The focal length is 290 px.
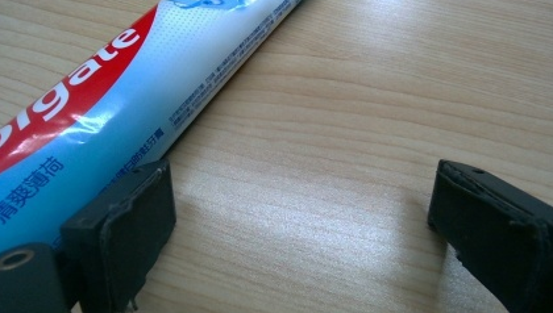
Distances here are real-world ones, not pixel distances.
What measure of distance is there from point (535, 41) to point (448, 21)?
41 millimetres

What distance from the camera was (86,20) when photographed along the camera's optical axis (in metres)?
0.15

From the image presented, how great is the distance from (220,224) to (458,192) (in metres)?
0.07

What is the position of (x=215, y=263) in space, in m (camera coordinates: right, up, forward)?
(-0.021, -0.036, 0.096)

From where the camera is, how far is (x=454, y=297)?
93 mm

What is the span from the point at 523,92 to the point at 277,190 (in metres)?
0.12

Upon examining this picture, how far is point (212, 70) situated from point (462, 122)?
10.6 cm

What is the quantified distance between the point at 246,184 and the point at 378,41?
0.10m

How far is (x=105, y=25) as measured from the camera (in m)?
0.15

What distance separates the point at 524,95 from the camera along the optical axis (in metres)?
0.13

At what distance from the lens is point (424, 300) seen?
92 mm

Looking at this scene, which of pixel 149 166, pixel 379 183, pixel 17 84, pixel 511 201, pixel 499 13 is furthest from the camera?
pixel 499 13

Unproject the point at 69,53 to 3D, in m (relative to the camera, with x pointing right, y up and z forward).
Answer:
(-0.102, 0.051, 0.139)

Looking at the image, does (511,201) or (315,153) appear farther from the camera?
(315,153)

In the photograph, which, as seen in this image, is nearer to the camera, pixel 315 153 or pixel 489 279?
pixel 489 279

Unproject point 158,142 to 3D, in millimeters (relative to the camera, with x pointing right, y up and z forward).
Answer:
(-39, 5, 96)

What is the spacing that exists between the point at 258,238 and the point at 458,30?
0.469 ft

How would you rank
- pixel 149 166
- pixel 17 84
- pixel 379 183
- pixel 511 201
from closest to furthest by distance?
pixel 511 201 → pixel 149 166 → pixel 379 183 → pixel 17 84

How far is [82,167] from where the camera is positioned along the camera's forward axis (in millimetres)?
78

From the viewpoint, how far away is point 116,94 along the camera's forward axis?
8.7cm

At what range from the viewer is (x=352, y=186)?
0.11 metres

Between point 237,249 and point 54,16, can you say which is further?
point 54,16

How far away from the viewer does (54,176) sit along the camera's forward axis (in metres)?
0.07
